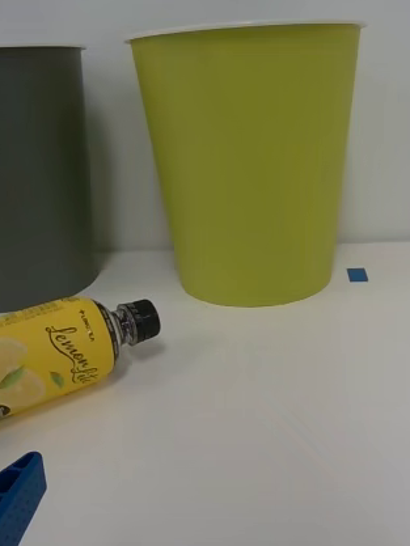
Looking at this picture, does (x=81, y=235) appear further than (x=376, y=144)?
No

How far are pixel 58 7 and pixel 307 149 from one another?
0.32 metres

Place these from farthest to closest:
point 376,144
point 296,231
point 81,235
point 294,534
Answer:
point 376,144 → point 81,235 → point 296,231 → point 294,534

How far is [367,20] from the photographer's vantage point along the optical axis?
21.06 inches

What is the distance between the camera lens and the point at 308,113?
1.342ft

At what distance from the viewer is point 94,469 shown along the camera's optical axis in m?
0.29

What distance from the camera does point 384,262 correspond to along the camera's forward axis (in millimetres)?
556

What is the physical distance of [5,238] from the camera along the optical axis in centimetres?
48.8

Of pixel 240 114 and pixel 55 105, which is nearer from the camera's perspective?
pixel 240 114

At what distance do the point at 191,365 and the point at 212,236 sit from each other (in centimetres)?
12.6

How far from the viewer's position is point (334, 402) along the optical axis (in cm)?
32.7

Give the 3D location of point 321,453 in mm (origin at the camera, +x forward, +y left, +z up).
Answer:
(283, -67, -103)

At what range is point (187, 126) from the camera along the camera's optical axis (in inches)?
16.56

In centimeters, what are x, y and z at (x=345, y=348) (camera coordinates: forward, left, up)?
(39.1, -10.9, -5.9)

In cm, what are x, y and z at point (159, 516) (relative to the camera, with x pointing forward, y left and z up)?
(25.1, 2.3, -12.3)

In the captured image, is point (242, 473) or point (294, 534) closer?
point (294, 534)

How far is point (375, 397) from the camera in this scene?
1.080 feet

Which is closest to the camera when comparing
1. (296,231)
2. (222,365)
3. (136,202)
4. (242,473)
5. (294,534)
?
(294,534)

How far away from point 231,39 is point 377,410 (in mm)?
277

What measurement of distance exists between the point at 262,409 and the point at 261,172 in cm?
19.5

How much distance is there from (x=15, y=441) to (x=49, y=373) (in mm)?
46

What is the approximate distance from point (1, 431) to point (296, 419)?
189 mm

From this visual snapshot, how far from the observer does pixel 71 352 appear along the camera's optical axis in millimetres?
335
